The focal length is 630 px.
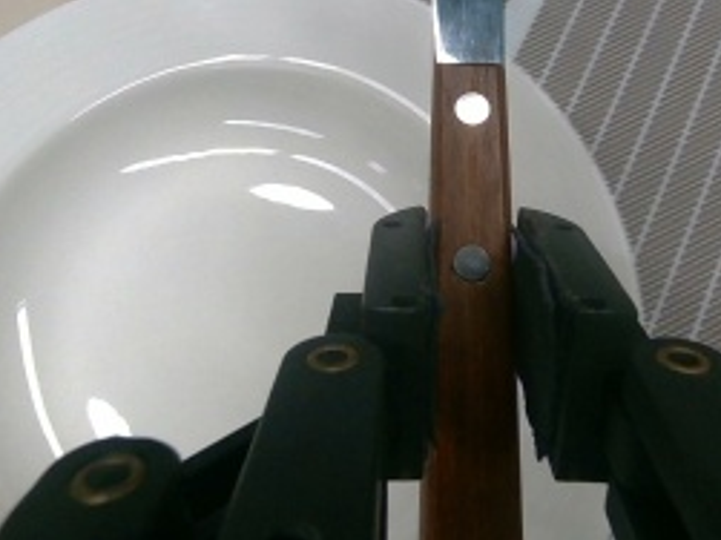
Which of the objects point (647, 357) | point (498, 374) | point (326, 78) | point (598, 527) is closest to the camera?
point (647, 357)

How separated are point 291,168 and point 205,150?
27 millimetres

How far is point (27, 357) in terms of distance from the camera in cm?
18.6

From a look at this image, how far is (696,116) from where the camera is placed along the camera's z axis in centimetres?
19.9

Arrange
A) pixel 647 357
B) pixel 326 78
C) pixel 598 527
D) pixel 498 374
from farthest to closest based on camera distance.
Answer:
pixel 326 78 → pixel 598 527 → pixel 498 374 → pixel 647 357

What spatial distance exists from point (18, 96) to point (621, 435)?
183 mm

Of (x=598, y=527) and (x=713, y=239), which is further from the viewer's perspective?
(x=713, y=239)

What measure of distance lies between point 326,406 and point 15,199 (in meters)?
0.155

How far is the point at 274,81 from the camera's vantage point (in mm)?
188

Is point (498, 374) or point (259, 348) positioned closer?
point (498, 374)

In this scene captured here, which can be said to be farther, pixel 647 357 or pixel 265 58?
pixel 265 58

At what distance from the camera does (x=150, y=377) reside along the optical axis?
187 mm

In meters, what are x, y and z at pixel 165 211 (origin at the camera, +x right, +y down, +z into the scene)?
(-0.059, -0.018, 0.197)

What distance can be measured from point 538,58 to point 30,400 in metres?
0.189

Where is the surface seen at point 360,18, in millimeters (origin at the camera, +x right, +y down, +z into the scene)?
(0, -72, 176)

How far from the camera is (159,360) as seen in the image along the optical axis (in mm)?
188

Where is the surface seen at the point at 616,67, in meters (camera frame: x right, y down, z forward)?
(0.088, -0.070, 0.205)

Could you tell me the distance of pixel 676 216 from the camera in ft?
0.630

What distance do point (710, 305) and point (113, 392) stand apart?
7.10 inches

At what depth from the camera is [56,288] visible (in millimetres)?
191

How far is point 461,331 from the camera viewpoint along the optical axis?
0.091 metres

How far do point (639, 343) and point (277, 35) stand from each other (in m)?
0.149

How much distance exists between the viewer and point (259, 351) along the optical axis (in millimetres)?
186
